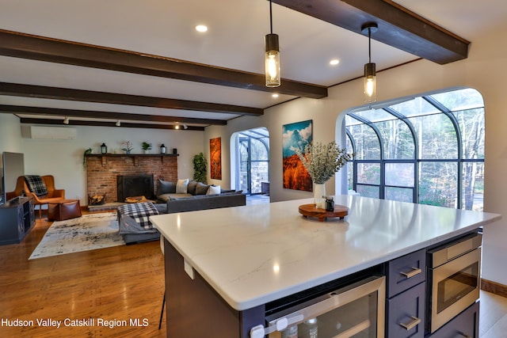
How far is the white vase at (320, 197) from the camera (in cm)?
191.0
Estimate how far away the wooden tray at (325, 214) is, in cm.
180.6
